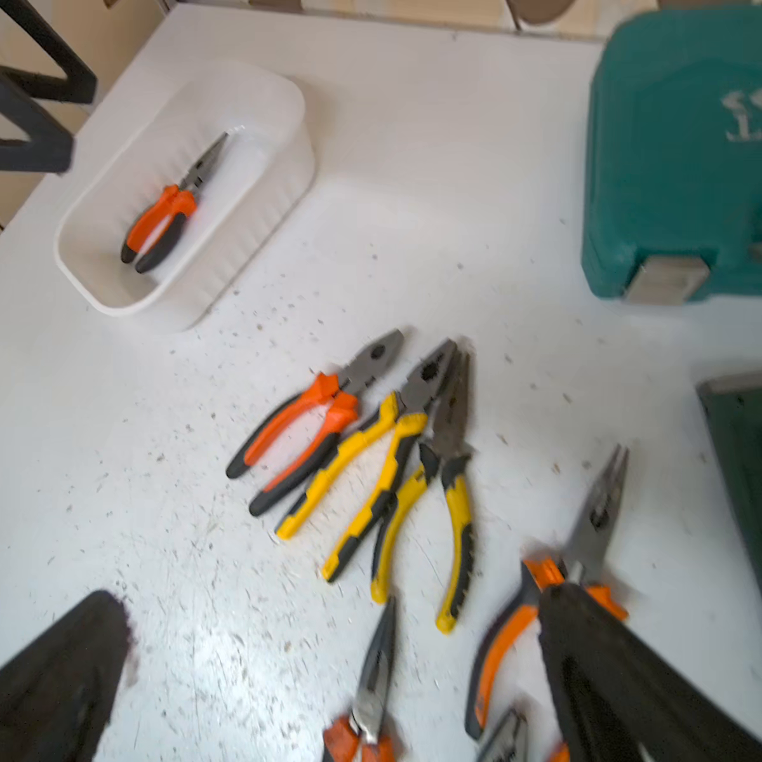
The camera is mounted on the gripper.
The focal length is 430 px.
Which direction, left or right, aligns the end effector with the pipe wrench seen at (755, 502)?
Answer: Right.
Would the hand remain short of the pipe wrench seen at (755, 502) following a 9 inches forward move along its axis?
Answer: No.
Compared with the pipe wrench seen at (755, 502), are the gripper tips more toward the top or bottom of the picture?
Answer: Bottom.
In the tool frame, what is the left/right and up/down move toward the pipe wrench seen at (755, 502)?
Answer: Right: 8.6 inches / down: 2.6 inches.
